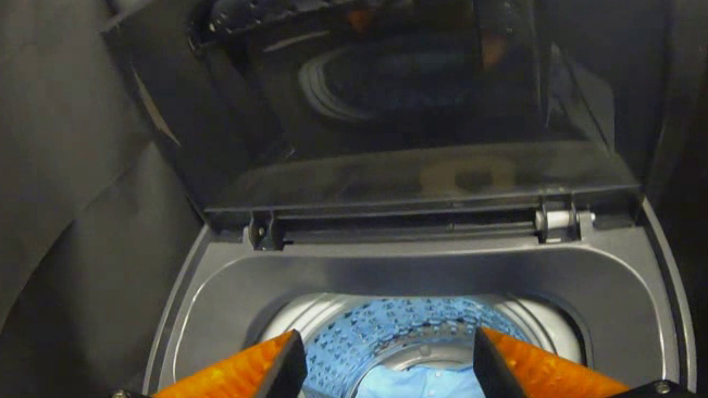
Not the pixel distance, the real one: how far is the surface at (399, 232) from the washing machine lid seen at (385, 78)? approx. 0.129 m
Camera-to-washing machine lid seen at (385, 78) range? approx. 0.204 m
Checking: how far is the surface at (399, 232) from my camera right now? approx. 0.265 m
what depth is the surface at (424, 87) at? approx. 0.205 m
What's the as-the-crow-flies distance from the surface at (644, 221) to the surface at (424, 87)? approx. 0.200 m
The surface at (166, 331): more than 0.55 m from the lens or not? no
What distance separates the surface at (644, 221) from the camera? approx. 0.202 m
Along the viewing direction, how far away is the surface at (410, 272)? approx. 0.262 m
